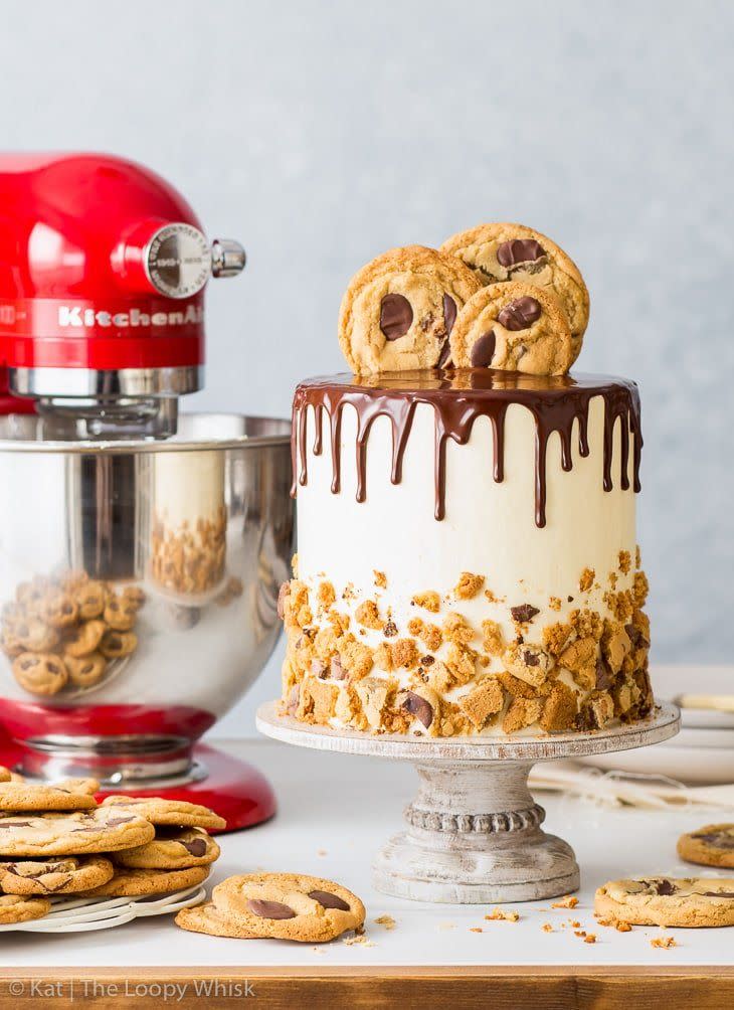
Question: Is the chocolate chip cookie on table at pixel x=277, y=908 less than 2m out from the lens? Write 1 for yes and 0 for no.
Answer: 1

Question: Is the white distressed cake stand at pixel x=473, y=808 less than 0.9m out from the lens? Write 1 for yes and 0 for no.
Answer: 0

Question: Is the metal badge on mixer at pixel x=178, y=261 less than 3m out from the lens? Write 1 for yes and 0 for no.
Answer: 1

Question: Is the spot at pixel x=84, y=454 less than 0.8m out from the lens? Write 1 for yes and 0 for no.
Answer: 0

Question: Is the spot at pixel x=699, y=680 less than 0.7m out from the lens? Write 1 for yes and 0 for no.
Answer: 0

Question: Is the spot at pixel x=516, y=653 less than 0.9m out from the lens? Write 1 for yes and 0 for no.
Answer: 0

